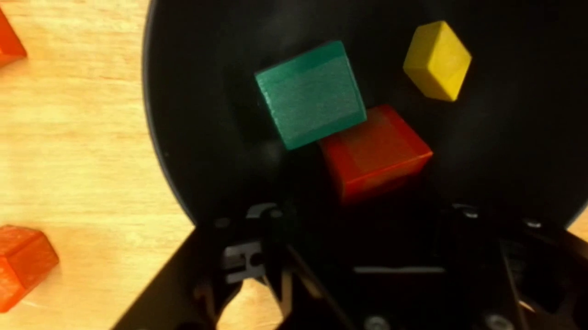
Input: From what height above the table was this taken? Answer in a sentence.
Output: The camera is at 18.1 cm.
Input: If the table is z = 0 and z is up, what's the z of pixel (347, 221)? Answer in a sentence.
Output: It's 3.7 cm up.
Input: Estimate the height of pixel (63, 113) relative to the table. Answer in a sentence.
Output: It's 0.0 cm up.
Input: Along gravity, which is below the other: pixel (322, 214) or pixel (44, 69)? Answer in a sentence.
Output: It's pixel (44, 69).
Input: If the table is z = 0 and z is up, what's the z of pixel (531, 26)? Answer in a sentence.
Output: Its height is 2.8 cm.
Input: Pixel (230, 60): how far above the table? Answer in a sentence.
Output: It's 2.0 cm up.
